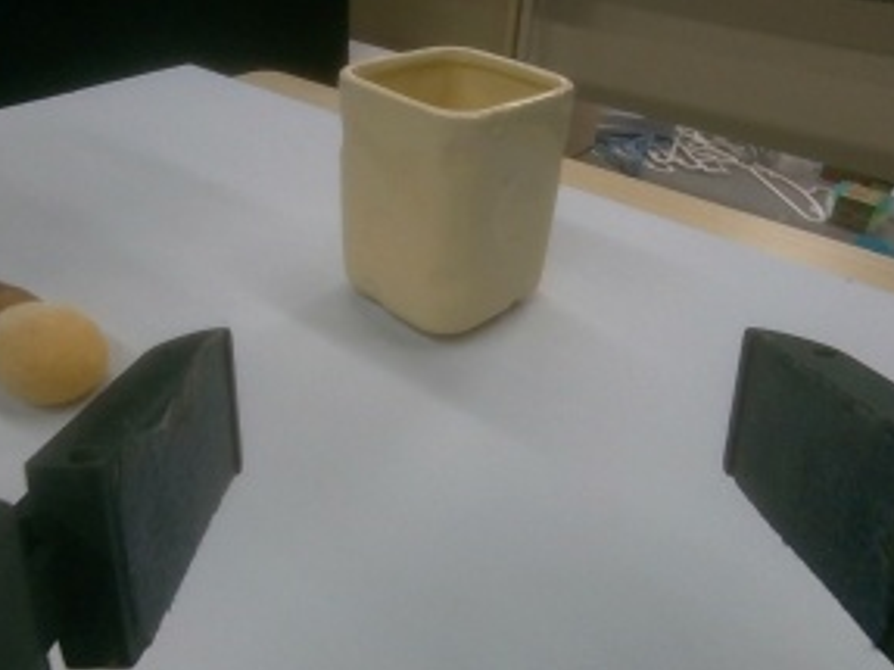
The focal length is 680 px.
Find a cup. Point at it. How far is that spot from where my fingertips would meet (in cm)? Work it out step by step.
Where the fingertips would meet: at (473, 360), depth: about 11.2 cm
Cup: at (456, 144), depth: about 25.9 cm
Forward = object depth - fingertip depth = 25.9 - 11.2 = 14.7 cm
Right of the fingertips: about 0.5 cm
Down from the fingertips: about -7.4 cm
Total distance = sqrt(forward^2 + right^2 + down^2) = sqrt(14.7^2 + 0.5^2 + (-7.4)^2) = 16.5 cm
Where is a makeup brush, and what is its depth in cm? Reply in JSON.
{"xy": [42, 341], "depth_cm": 26.4}
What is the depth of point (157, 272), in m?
0.357
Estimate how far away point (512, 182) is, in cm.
28.4
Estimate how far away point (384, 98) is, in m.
0.269
